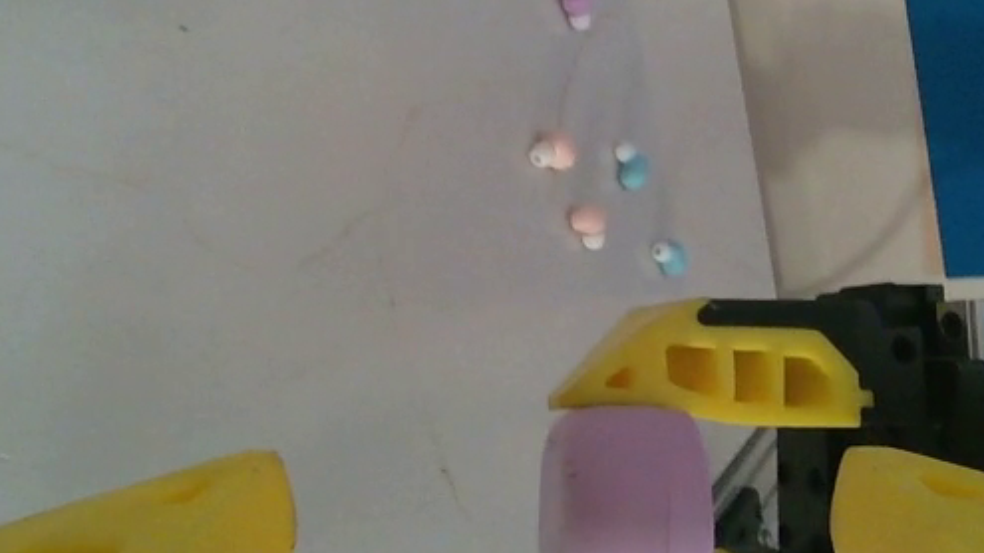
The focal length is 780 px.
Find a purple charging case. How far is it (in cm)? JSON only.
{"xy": [625, 478], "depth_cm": 14.2}
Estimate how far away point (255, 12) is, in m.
0.256
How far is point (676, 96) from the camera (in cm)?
54.0
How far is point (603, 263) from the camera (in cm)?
42.8
